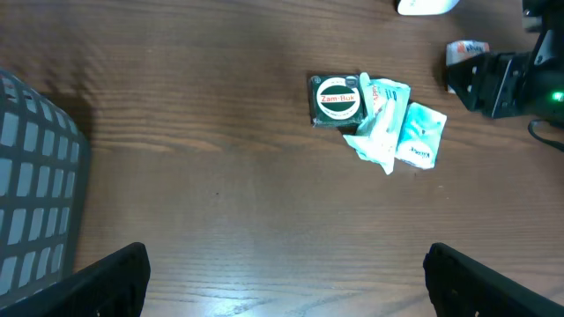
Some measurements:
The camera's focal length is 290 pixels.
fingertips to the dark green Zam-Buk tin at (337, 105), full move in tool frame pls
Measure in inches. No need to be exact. right by 3 inches, down by 1 inch and forward by 11 inches
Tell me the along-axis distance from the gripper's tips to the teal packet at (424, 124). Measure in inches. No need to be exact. 11 inches
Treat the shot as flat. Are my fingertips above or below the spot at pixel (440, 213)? below
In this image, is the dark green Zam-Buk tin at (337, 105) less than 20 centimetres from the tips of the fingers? nope
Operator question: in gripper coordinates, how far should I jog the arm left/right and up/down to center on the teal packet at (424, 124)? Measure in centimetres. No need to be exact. right by 18 centimetres, down by 5 centimetres
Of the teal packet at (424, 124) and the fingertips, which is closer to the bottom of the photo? the fingertips
